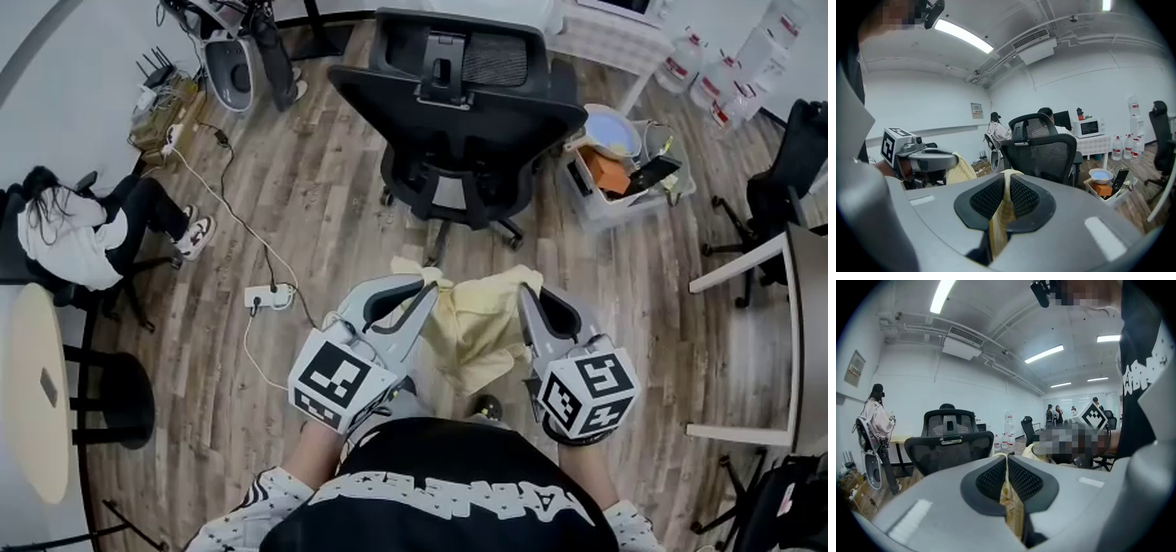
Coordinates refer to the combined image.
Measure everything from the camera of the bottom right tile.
What's the distance from my viewpoint to the spot at pixel (972, 374)?
Answer: Around 234 cm.
What's the z-distance of the spot at pixel (966, 396) from the camera?
Answer: Around 223 cm.
Which is the closer of the two, the spot at pixel (1012, 377) or the spot at pixel (1043, 401)?
Answer: The spot at pixel (1012, 377).
